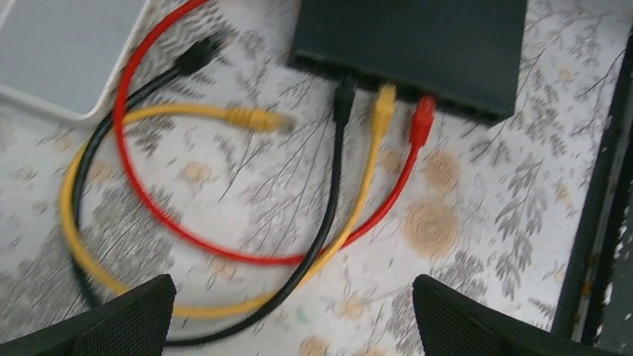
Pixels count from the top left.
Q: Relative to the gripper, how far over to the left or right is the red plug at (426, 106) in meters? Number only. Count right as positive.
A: 0.09
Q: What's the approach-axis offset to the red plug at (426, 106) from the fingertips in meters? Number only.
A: 0.16
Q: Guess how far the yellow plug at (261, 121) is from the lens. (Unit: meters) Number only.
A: 0.26
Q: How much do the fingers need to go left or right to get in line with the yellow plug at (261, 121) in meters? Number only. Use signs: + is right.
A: -0.02
